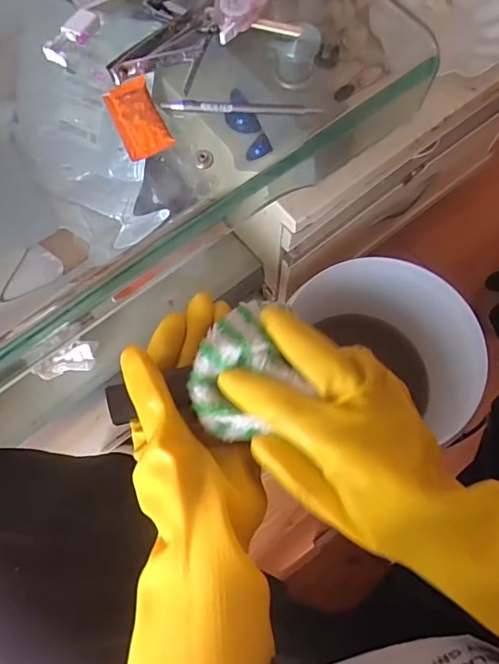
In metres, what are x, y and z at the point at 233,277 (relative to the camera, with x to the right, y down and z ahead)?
(-0.025, -0.086, 0.761)

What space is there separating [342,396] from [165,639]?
169 millimetres

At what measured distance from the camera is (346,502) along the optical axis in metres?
0.28

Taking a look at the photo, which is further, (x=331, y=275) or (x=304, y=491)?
(x=331, y=275)

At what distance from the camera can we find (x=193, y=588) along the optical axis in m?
0.27

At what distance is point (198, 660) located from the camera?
0.26 metres

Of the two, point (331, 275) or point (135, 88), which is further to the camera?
point (331, 275)

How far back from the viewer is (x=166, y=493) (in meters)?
0.28

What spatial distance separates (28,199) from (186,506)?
22.80 inches

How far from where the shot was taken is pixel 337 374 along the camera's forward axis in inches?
10.85

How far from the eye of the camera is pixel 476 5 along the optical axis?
60.8 cm

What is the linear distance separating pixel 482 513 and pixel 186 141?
538mm

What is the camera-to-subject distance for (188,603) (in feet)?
0.88

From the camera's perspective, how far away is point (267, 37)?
453mm

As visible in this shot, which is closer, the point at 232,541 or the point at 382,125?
the point at 232,541

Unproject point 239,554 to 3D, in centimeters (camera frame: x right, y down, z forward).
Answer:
(-0.6, 12.6, 27.2)

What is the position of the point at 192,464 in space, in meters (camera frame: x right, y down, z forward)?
(-0.034, 0.078, 0.283)

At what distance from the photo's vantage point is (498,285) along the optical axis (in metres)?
0.80

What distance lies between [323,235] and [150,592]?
456 millimetres

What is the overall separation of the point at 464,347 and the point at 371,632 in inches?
13.73

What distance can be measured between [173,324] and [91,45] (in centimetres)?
47.3

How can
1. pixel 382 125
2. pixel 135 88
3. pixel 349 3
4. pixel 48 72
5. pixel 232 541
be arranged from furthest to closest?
pixel 48 72 > pixel 349 3 > pixel 382 125 > pixel 135 88 > pixel 232 541

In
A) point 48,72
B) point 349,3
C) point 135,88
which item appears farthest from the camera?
point 48,72
